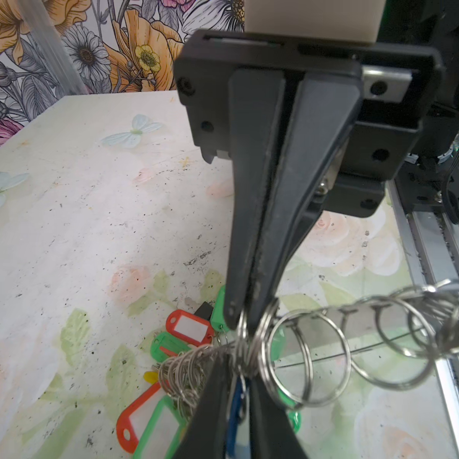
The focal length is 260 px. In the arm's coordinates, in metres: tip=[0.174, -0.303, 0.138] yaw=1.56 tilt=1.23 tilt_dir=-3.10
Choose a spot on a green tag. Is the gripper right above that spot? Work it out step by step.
Green tag: pixel (166, 424)
Where the gripper would land: (237, 369)
Error right in the picture ≈ -0.073 m
Error up in the picture ≈ 0.002 m
Picture right, in the arm's axes = (cos(yaw), sin(yaw)) = (cos(1.56), sin(1.56)) = (0.011, 1.000)
Picture up, in the arm's axes = (-sin(yaw), cos(yaw)) = (-1.000, 0.011)
Move = error right * picture right + error up * picture up = -0.073 * (0.011, 1.000) + 0.002 * (-1.000, 0.011) = (-0.003, -0.073) m
Goal = tip + move = (0.174, -0.303) + (-0.003, -0.073) = (0.171, -0.376) m
Distance to move = sqrt((-0.003)^2 + (-0.073)^2) = 0.073 m
Lined up (within 0.02 m)? 0.073 >= 0.02, so no
